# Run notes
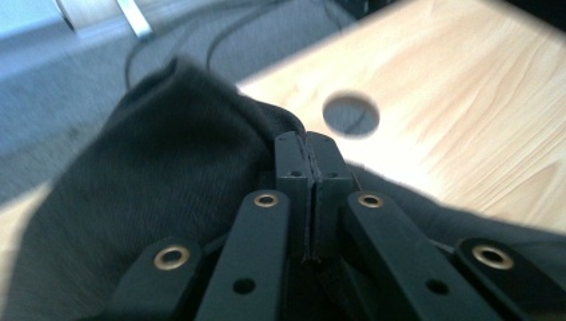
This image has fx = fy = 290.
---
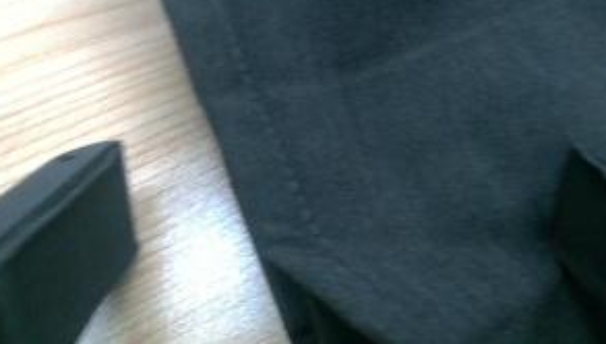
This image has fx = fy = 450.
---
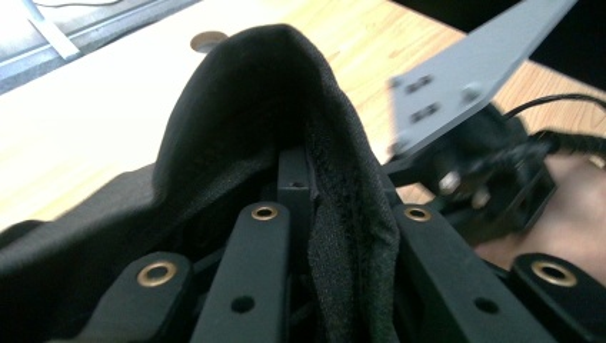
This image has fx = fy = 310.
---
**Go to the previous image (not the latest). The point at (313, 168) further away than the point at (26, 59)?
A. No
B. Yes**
A. No

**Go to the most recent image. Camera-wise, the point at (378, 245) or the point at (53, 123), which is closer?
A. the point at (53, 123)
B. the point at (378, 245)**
B. the point at (378, 245)

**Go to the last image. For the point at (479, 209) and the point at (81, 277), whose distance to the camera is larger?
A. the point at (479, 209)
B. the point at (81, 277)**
A. the point at (479, 209)

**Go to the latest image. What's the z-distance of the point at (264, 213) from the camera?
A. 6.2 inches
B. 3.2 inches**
B. 3.2 inches

